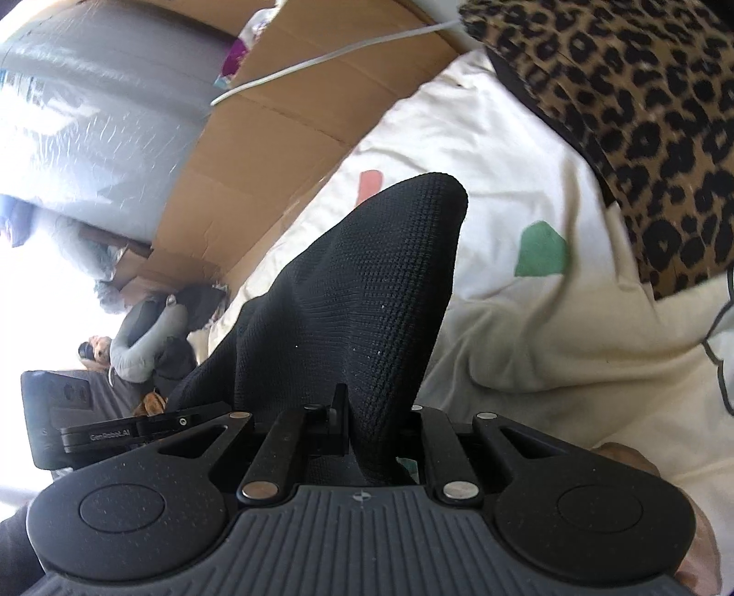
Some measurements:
Input: From where this photo was taken, how far away is pixel 113,412?
Output: Around 27.8 inches.
Input: For this photo, is pixel 145,136 or pixel 260,243 closer to the camera?
Output: Pixel 145,136.
Input: Are the camera and pixel 631,195 separated by more than 4 inches?
Output: Yes.
